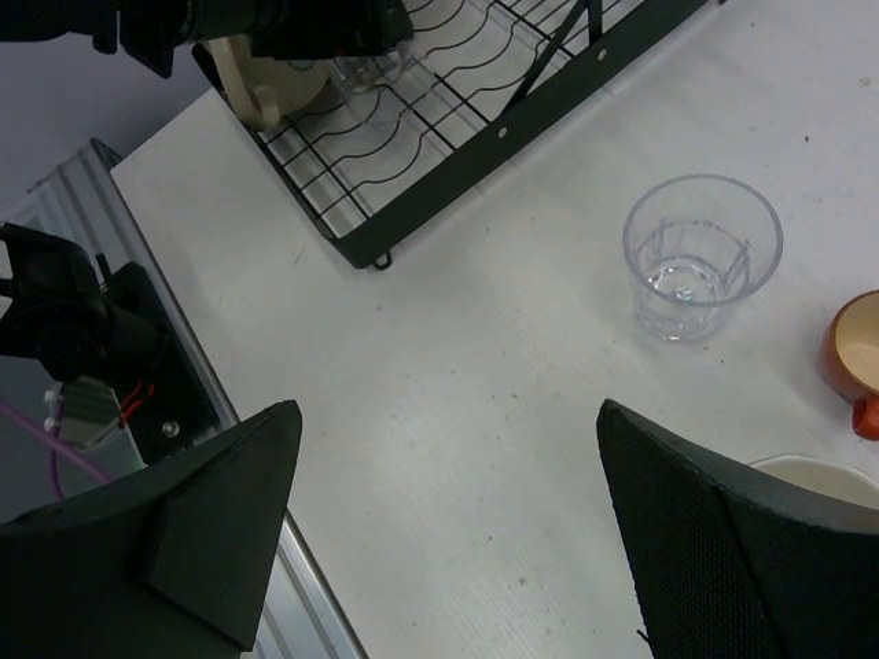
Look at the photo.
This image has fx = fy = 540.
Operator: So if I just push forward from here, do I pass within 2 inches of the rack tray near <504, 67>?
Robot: no
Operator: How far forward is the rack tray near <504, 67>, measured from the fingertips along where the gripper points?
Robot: Along where the gripper points, the separation between its tips and the rack tray near <504, 67> is 39.9 centimeters.
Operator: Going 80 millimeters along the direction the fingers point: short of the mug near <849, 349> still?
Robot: yes
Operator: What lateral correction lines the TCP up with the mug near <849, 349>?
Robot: The lateral offset of the mug near <849, 349> from the gripper fingertips is 23.8 centimeters right.
